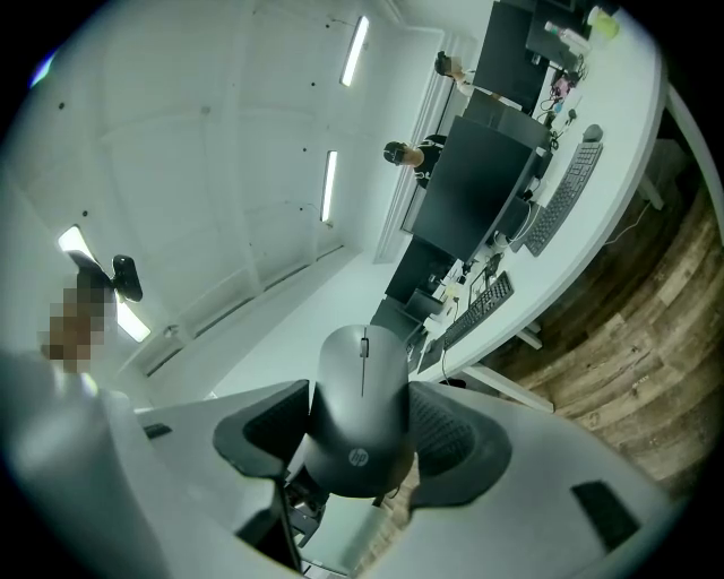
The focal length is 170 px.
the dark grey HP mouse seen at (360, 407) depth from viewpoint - 0.3 ft
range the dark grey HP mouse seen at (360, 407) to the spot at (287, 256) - 12.5 ft
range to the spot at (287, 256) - 11.3 ft
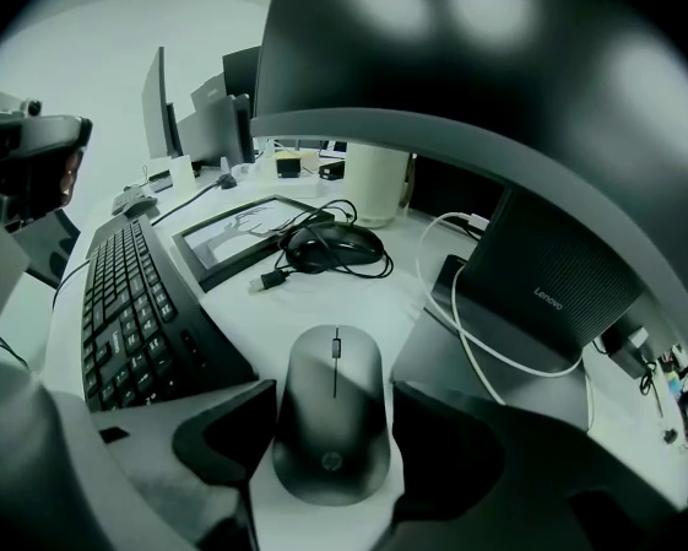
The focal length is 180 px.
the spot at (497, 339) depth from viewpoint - 0.4 ft
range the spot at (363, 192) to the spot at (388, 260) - 0.3 ft
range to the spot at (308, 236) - 0.6 ft
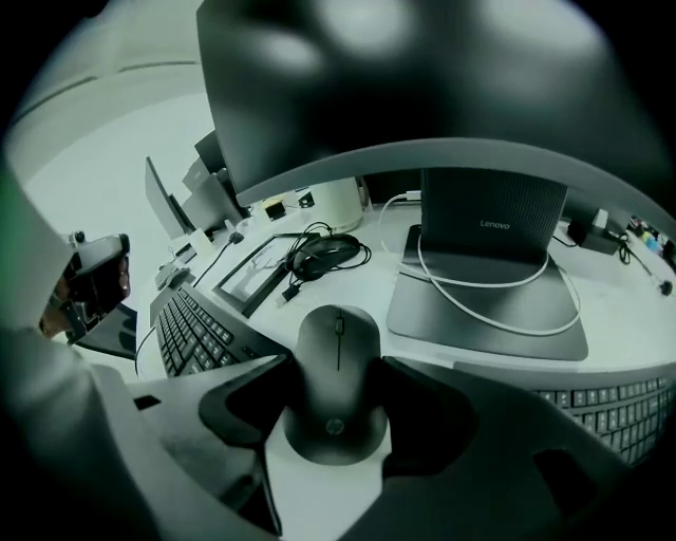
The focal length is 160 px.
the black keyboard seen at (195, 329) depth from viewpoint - 0.6 ft
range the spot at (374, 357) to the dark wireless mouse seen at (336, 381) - 0.1 ft
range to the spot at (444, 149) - 0.2 ft
